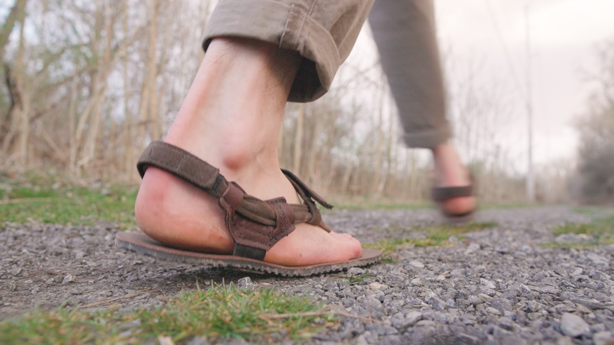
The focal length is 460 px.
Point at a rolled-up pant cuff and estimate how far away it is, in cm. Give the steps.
Pixel: (427, 137)
Edge pixels: (403, 141), (451, 133)
Size in pixels = √((451 − 403)² + (141 − 133)²) = 49 px
Physical size ≈ 12.5 cm
Distance from the camera = focal length × physical size / size in pixels = 460 × 12.5 / 49 = 117.3 cm
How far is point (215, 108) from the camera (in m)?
0.658
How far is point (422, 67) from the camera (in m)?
1.159
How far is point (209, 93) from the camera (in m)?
0.660
